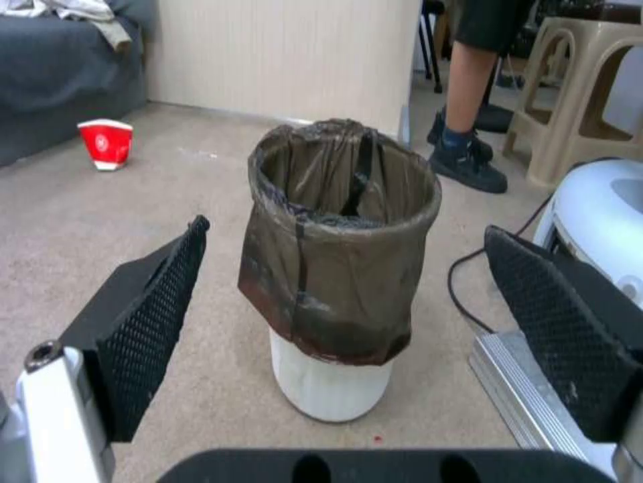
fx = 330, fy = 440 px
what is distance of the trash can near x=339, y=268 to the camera The depth is 13.3in.
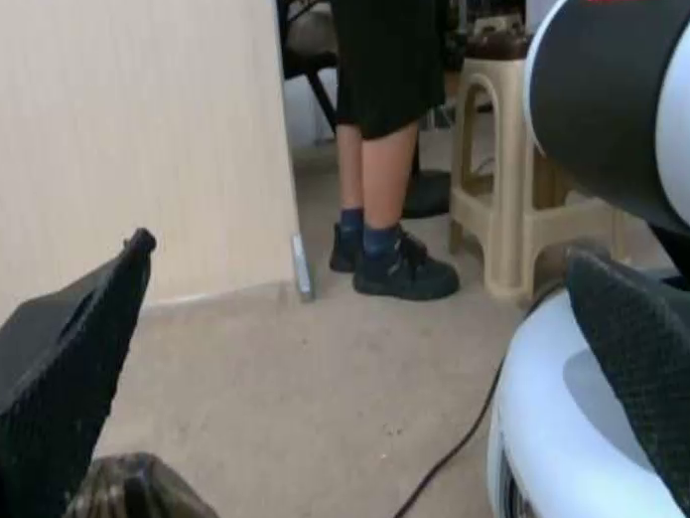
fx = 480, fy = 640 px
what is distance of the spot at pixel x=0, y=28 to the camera The depth is 44.0in.
